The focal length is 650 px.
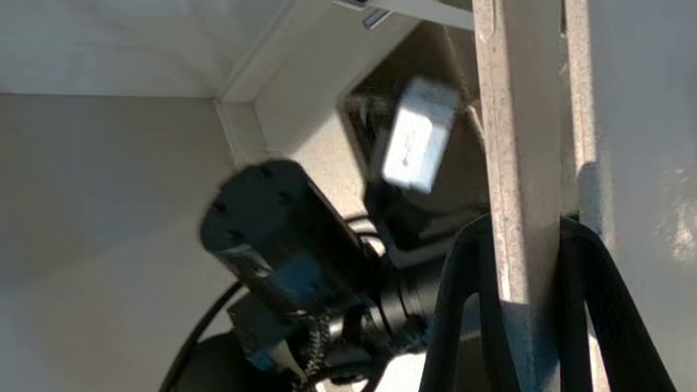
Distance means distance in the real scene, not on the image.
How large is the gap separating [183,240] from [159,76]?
207 millimetres

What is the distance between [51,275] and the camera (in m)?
0.795

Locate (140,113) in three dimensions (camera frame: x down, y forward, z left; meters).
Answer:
(-0.106, 0.930, 0.267)

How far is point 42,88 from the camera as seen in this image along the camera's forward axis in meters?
0.822

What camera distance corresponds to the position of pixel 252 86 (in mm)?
941

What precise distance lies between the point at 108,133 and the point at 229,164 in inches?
6.05

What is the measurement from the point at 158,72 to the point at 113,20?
0.403 feet

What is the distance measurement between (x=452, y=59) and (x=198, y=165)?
389mm

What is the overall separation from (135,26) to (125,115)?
19.5cm

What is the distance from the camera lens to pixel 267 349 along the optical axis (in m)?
0.348

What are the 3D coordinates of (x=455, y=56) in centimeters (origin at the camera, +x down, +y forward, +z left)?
(-16.0, 75.8, -12.6)

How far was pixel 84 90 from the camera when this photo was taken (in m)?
0.846

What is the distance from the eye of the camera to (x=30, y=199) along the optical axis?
82.0 centimetres

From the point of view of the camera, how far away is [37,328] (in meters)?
0.763

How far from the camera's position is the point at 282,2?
2.549 ft

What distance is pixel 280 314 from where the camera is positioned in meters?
0.342

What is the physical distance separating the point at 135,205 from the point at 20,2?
0.277m

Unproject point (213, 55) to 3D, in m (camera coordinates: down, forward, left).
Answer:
(-0.166, 0.840, 0.157)
